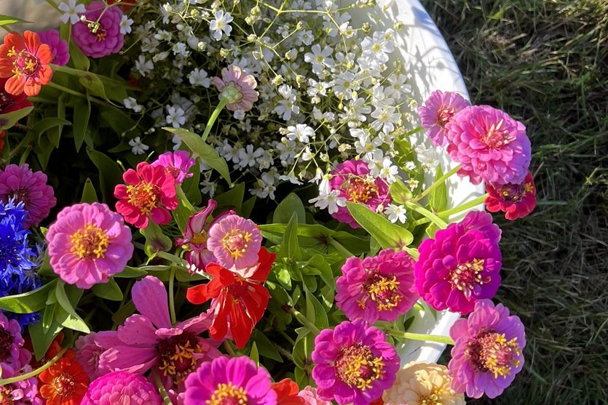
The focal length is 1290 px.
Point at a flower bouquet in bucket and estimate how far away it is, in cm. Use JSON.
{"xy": [181, 185], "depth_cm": 66.9}
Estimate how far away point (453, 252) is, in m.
0.574
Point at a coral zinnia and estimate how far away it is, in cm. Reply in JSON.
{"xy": [235, 299], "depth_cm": 58.4}
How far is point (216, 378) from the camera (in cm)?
54.8
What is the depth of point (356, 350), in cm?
57.0
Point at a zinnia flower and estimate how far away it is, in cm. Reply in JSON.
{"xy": [486, 350], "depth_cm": 57.8}
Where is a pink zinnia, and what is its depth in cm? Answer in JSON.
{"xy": [156, 338], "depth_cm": 62.5}
